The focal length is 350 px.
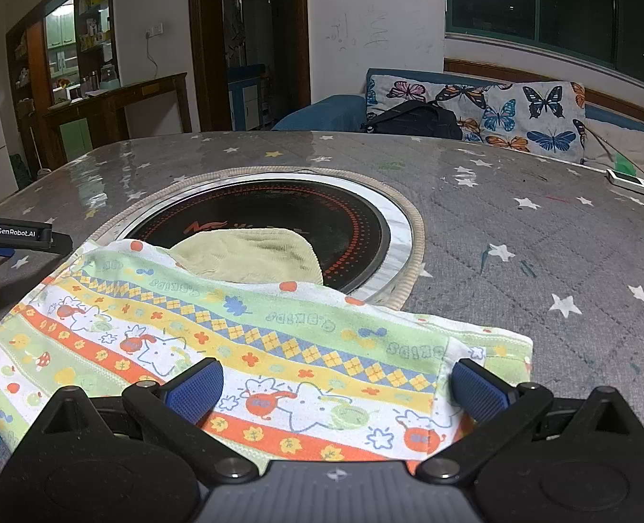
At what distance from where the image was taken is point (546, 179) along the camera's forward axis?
15.17 inches

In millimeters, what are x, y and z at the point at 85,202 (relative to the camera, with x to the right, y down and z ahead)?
(-314, -82, 390)

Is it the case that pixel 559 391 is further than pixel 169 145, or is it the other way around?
pixel 169 145

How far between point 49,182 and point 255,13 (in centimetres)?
394.7

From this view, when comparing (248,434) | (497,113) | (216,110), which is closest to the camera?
(248,434)

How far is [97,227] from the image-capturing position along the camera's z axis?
0.319m

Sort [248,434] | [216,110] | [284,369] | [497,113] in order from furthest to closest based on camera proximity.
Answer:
[216,110] → [497,113] → [284,369] → [248,434]

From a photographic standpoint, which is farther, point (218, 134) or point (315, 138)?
point (218, 134)

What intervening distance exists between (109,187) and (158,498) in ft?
1.614

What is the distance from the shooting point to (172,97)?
88.29 inches

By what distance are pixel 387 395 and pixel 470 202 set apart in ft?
0.817

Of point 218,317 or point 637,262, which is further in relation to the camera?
point 637,262

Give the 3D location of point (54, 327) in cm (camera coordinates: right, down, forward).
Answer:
(-16.1, 3.7, 16.4)

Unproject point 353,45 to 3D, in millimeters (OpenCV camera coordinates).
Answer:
(170, -1247, 1764)

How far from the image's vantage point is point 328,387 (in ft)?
0.453

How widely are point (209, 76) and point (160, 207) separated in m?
2.339

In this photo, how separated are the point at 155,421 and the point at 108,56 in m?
3.563

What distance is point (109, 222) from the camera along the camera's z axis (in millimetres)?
326

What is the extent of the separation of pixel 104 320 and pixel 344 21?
2.099m

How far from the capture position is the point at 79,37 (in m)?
2.206

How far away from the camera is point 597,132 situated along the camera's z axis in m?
1.306

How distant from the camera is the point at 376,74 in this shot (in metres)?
1.705

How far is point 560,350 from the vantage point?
0.525 feet
